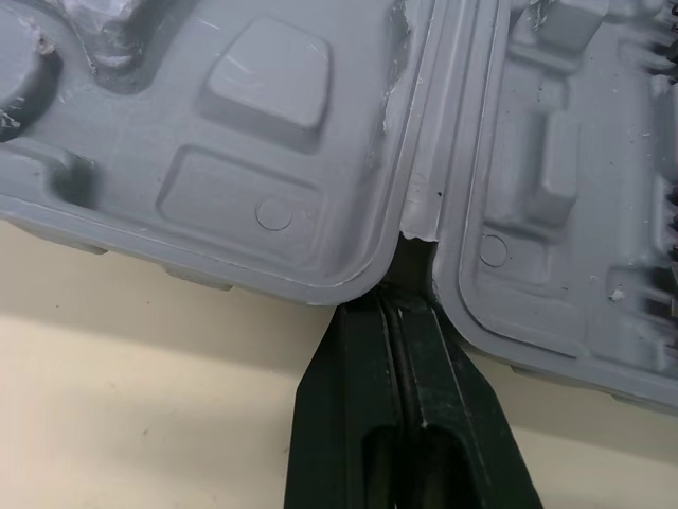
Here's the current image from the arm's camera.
the spot at 642,58 z-depth - 12 centimeters.
the spot at 257,481 range from camera - 9 centimeters.
camera-to-spot at 495,198 distance - 10 centimeters.
the spot at 546,25 vs the spot at 130,45 depth delta - 3 centimeters.
est. distance the spot at 495,198 to the spot at 50,111 - 10 centimeters.
the spot at 319,102 camera distance - 10 centimeters.
depth of the spot at 50,111 - 8 centimeters.
